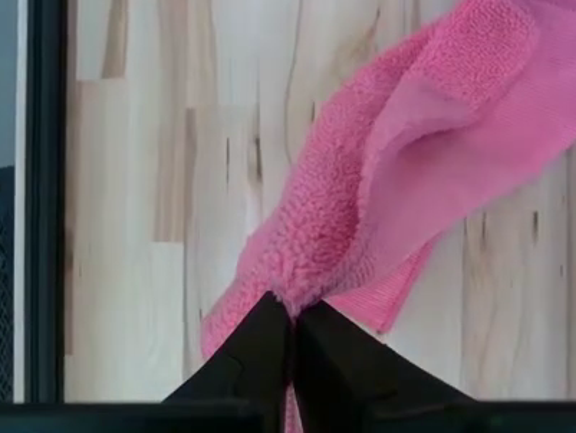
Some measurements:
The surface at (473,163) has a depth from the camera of 26 centimeters.
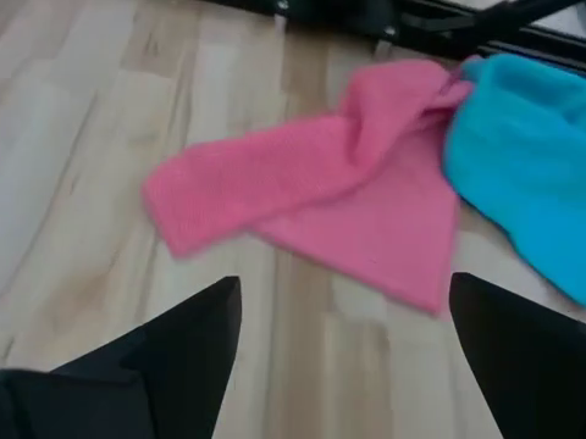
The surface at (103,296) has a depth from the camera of 24 centimeters.
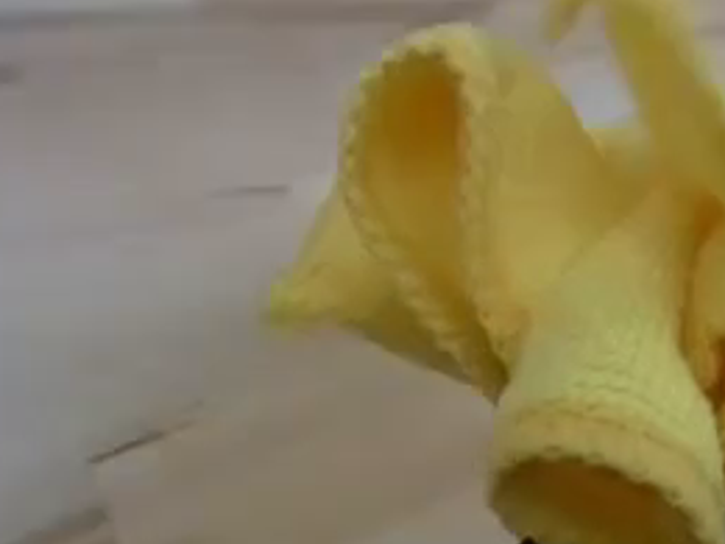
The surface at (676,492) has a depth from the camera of 7 centimeters.
